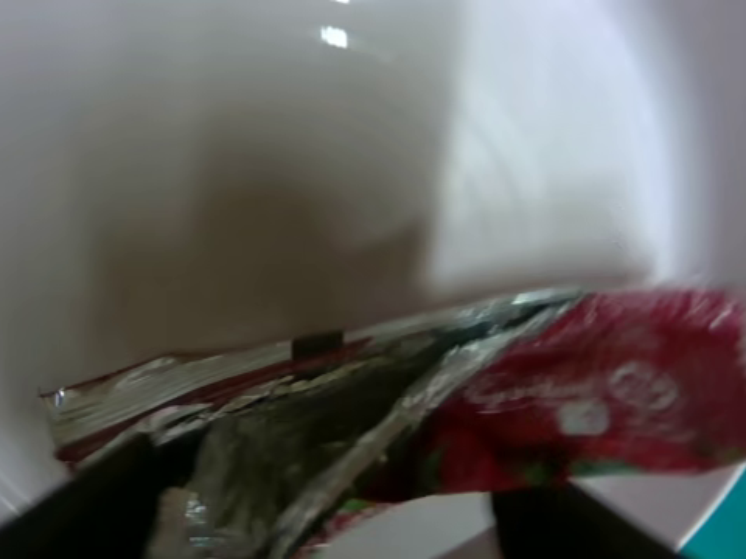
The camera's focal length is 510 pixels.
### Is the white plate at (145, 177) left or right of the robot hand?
Left

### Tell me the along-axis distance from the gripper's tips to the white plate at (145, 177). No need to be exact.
2 centimetres

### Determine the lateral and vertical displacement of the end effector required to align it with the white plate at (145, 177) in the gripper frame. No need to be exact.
3 centimetres left, 5 centimetres up

